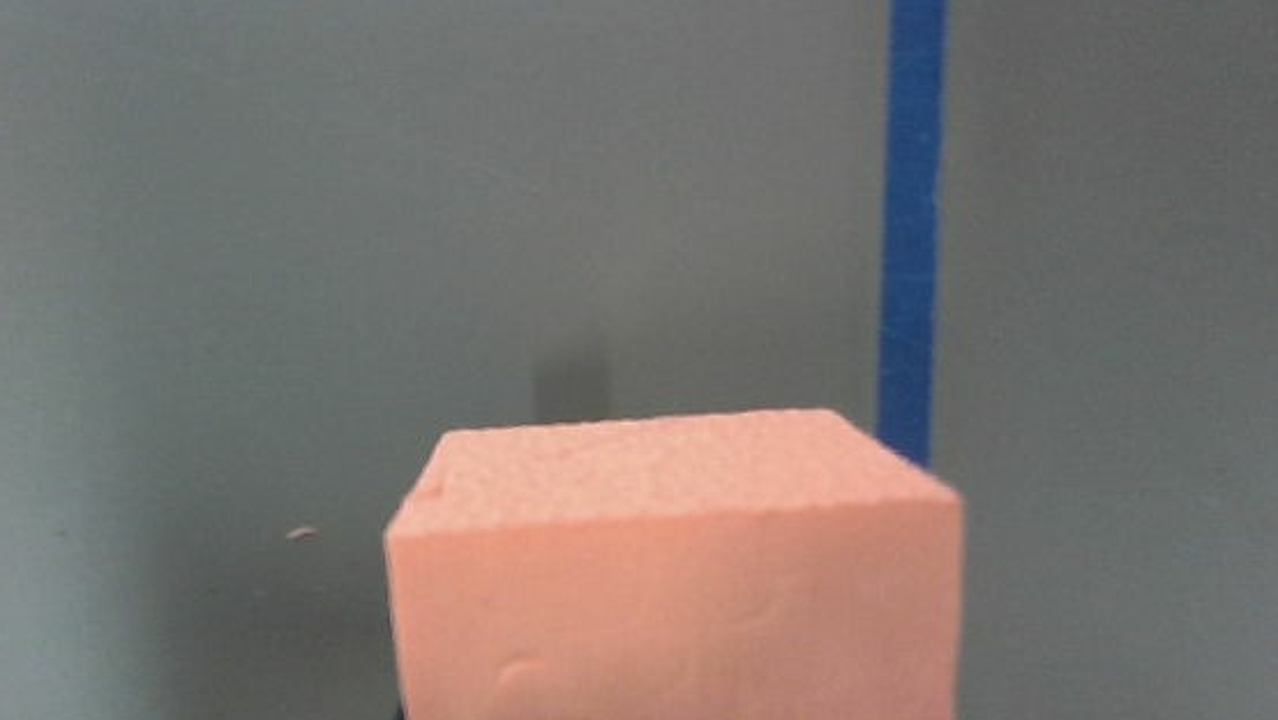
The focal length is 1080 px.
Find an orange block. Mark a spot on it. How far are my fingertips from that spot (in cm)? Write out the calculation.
Where the fingertips would meet: at (659, 712), depth ≈ 15.9 cm
Orange block: at (679, 628), depth ≈ 11.4 cm
Forward = object depth - fingertip depth = 11.4 - 15.9 = -4.5 cm
Right of the fingertips ≈ -0.1 cm
Down from the fingertips ≈ -2.0 cm
Distance = sqrt(forward^2 + right^2 + down^2) = sqrt((-4.5)^2 + (-0.1)^2 + (-2.0)^2) = 4.9 cm
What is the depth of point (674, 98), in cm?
18.7
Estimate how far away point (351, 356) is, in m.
0.194
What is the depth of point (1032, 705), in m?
0.203
